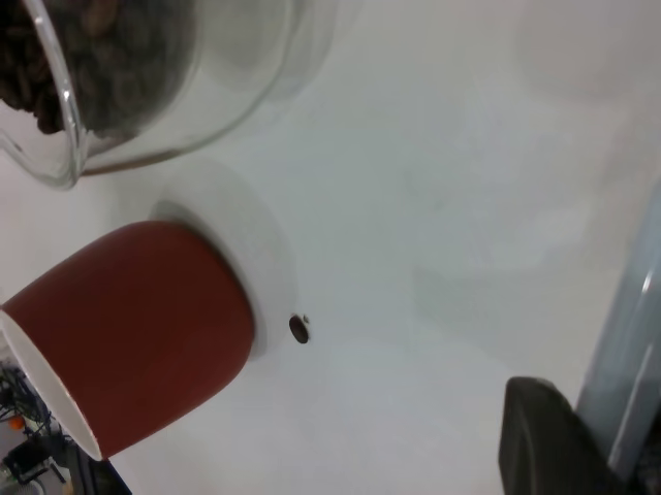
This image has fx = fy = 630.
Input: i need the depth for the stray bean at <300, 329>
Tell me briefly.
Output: Looks like 28.2 cm.
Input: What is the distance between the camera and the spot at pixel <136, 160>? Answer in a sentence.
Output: Its depth is about 31.5 cm.
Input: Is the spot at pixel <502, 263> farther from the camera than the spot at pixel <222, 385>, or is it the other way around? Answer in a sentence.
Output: The spot at pixel <222, 385> lies farther out.
